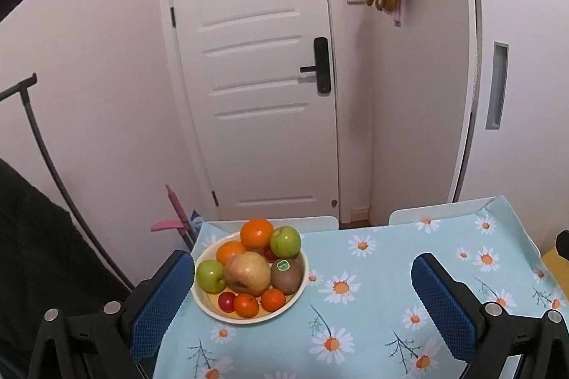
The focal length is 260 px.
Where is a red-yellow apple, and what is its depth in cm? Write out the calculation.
Position in the image: (247, 273)
Opposite edges: (224, 265), (271, 278)
Size in the image = √((271 - 224)² + (278 - 265)²) = 49 px
Physical size ≈ 7.1 cm
Depth = focal length × physical size / size in the image = 260 × 7.1 / 49 = 37.7 cm
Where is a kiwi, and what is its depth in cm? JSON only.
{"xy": [286, 275], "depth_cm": 37.4}
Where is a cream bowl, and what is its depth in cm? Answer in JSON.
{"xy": [296, 298], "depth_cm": 34.1}
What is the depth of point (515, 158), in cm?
50.3
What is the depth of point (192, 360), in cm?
28.1
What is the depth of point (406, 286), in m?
0.373
